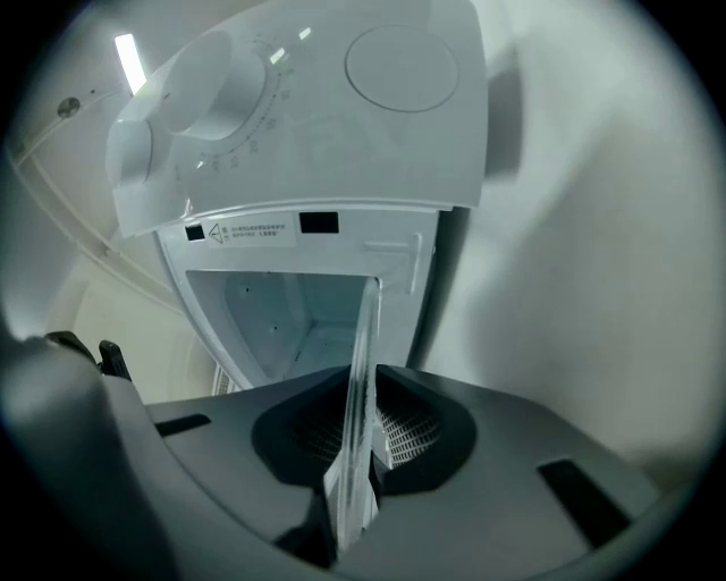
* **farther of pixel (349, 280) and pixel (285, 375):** pixel (349, 280)
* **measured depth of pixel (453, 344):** 10 centimetres
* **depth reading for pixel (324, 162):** 5 centimetres
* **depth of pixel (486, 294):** 7 centimetres
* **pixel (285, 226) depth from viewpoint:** 9 centimetres
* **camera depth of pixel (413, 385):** 8 centimetres
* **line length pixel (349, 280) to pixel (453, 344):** 32 centimetres
